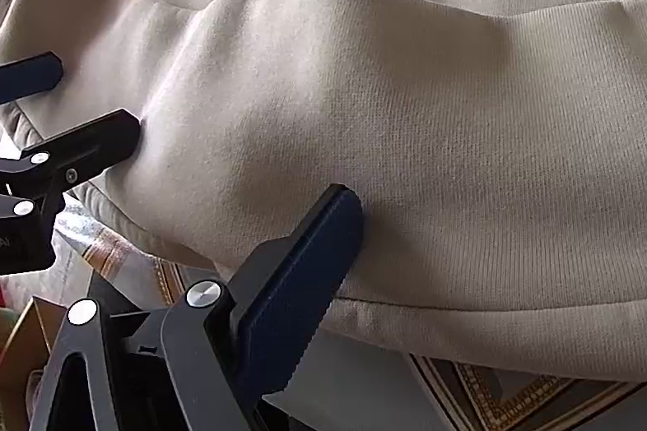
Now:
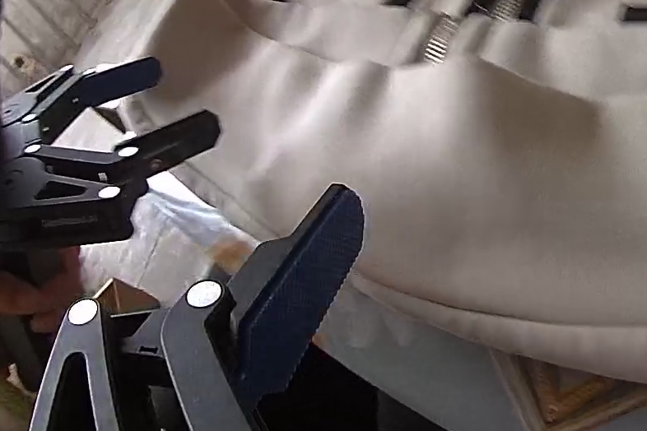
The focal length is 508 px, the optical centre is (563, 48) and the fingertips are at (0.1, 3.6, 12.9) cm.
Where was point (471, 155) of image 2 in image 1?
[351, 98]
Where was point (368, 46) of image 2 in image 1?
out of view
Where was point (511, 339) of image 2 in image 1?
[432, 337]
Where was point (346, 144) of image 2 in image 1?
[205, 100]
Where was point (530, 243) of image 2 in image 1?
[440, 206]
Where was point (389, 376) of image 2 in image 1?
[295, 397]
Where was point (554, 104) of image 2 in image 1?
[452, 26]
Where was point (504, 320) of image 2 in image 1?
[420, 312]
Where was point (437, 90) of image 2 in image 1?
[305, 20]
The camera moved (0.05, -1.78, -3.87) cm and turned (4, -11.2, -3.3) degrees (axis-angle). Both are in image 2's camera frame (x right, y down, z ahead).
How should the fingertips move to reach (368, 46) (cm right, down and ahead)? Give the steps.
Same point in image 1: out of view, so can't triangulate
Estimated depth: about 23.5 cm
Right of the camera: about -9.5 cm
Down from the camera: about -0.1 cm
From the fingertips = (right, down, depth) - fingertips = (-9.5, -0.1, 23.5) - (0.1, 3.6, 12.9) = (-9.6, -3.7, 10.6) cm
If I closed now, would that point be between the fingertips? no
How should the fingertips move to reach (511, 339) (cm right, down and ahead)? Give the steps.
Same point in image 1: (432, 337)
Lens distortion: too large to triangulate
Estimated depth: about 13.2 cm
Right of the camera: about -1.5 cm
Down from the camera: about 8.6 cm
From the fingertips = (right, down, depth) - fingertips = (-1.5, 8.6, 13.2) - (0.1, 3.6, 12.9) = (-1.6, 5.0, 0.3) cm
If I closed now, would that point be between the fingertips? no
